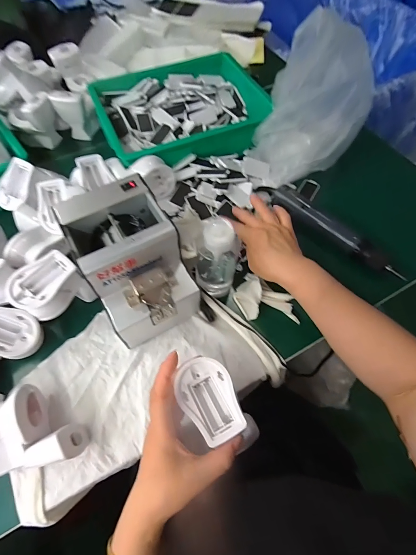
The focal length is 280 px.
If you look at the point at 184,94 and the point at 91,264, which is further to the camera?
the point at 184,94

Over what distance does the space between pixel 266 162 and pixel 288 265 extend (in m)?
0.290

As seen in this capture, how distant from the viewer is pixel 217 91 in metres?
0.685

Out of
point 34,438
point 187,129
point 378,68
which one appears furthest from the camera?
point 378,68

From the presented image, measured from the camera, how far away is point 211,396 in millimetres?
306

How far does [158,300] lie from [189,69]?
0.605 meters

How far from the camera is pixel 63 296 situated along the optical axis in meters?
0.395

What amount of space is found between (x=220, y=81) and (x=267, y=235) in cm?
48.6

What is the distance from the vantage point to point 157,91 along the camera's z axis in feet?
2.102

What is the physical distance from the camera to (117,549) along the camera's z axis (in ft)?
0.826

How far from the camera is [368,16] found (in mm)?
1014

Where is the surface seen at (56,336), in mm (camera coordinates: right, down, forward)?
(-240, 95, 433)

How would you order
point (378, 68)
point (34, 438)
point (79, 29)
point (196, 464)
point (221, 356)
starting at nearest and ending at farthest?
point (196, 464), point (34, 438), point (221, 356), point (79, 29), point (378, 68)

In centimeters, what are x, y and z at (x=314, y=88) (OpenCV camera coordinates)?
(17.3, -30.7, 48.3)

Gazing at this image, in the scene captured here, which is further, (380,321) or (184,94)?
(184,94)

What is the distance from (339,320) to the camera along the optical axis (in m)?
0.366

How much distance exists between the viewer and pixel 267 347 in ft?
1.378

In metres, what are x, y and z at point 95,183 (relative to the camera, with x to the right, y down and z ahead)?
(-0.203, -0.166, 0.507)

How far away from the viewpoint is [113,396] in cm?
38.2

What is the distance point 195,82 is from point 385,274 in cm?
59.4

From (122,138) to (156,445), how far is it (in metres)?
0.559

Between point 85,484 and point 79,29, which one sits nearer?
point 85,484

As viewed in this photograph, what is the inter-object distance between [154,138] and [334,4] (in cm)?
100.1
